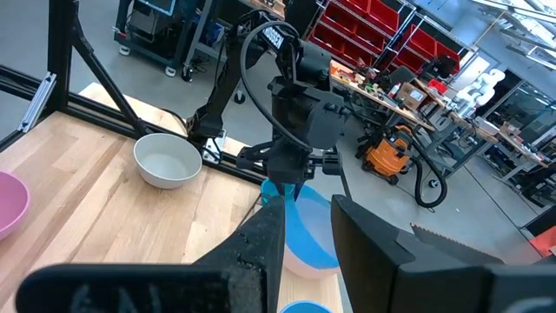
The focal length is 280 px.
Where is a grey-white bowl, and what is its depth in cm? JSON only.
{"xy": [168, 161], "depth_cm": 78.4}
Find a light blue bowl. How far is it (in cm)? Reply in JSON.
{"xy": [309, 223], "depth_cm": 61.7}
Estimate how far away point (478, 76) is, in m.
3.10
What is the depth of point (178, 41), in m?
2.79
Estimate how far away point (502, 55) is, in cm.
511.7
